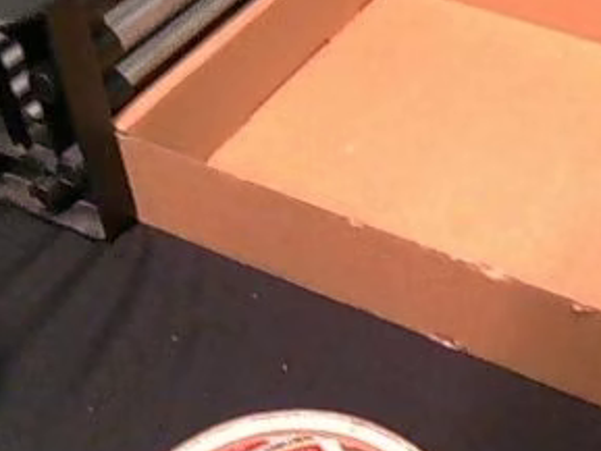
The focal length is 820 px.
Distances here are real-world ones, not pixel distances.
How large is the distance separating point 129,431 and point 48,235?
8.7 centimetres

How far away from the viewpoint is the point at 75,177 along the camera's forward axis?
0.885 feet

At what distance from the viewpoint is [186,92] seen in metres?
0.29

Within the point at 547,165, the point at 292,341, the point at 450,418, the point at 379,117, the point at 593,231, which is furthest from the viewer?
the point at 379,117

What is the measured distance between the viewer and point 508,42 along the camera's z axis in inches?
14.48

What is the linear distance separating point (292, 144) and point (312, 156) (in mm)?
11

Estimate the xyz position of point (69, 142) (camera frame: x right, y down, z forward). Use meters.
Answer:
(-0.070, -0.025, 0.271)

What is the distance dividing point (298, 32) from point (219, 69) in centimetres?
5.5

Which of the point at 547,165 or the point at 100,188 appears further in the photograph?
the point at 547,165

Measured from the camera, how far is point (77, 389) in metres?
0.24

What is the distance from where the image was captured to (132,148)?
265mm

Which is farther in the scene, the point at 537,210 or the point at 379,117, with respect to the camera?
the point at 379,117

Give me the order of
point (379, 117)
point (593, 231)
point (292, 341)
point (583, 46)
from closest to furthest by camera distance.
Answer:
point (292, 341)
point (593, 231)
point (379, 117)
point (583, 46)

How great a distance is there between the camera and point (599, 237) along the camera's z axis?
0.28 metres

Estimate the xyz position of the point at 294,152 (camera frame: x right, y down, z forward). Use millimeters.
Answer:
(-1, -27, 315)

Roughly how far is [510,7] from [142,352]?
9.50 inches

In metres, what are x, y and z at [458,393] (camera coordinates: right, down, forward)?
(0.046, 0.049, 0.232)

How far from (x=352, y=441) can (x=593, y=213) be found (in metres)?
0.13

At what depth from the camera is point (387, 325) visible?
25.2cm

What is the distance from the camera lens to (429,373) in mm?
238

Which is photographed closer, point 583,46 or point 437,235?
point 437,235

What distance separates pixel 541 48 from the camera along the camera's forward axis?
364 millimetres

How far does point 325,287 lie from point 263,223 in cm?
2.8
